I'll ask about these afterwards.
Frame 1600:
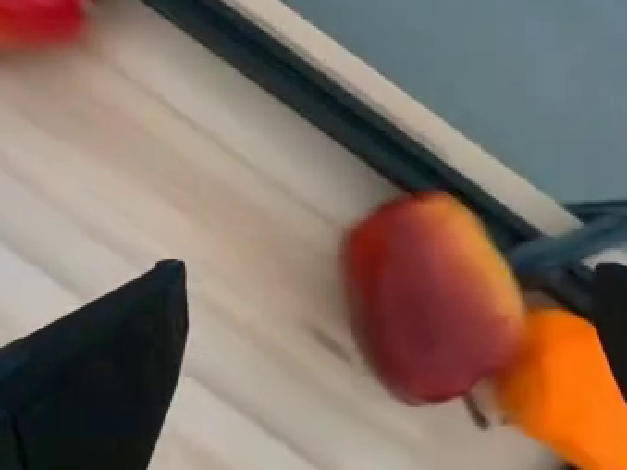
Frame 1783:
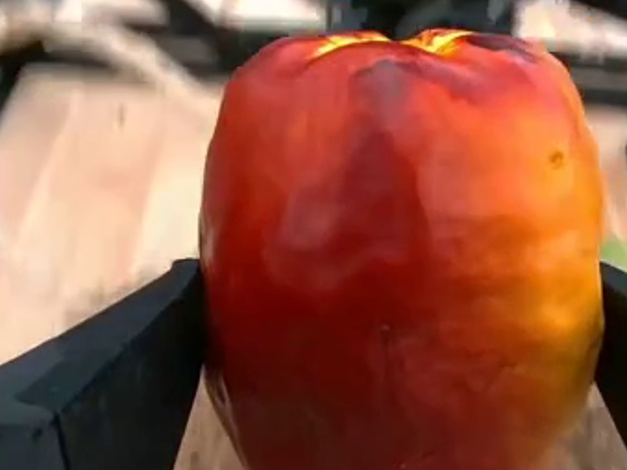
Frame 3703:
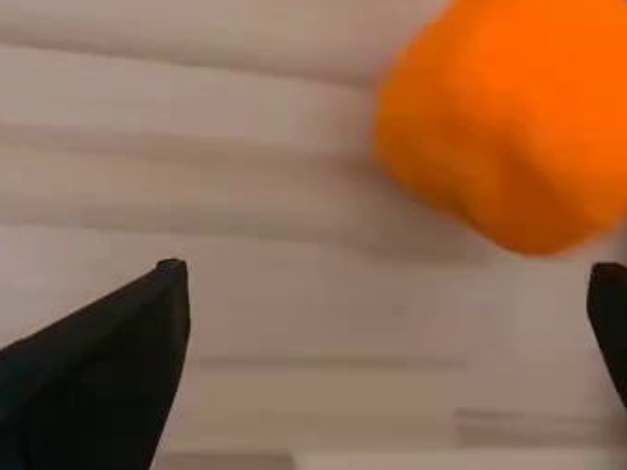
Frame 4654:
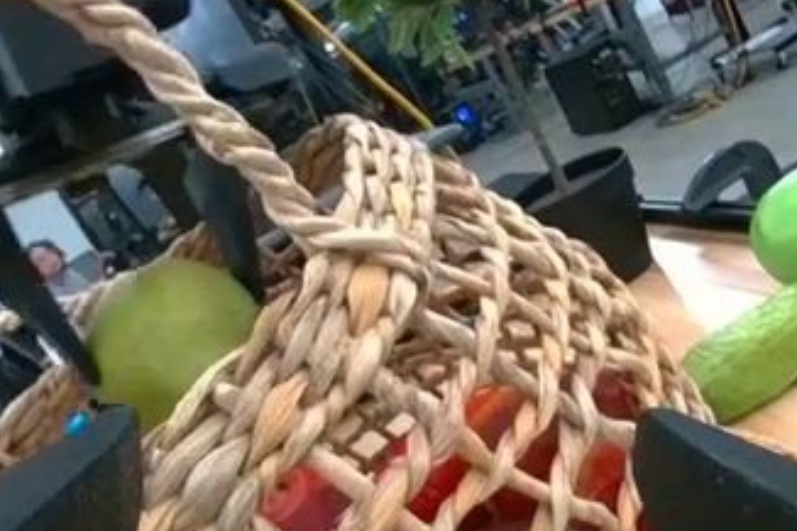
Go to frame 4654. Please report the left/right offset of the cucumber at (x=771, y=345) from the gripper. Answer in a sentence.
The lateral move that lines the hand up with the cucumber at (x=771, y=345) is 23.5 centimetres to the right.
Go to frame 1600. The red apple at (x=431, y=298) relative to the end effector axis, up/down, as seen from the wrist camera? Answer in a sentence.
To bring the jaws onto the red apple at (x=431, y=298) vertically in the wrist view, the gripper should travel 6.8 centimetres down.
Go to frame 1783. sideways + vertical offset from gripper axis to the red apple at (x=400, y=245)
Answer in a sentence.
Pointing the fingers straight at the red apple at (x=400, y=245) calls for a shift of 0.3 centimetres to the left and 2.2 centimetres up.
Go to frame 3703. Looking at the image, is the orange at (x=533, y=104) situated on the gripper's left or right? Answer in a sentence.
Aligning the TCP with the orange at (x=533, y=104) requires a shift to the right.
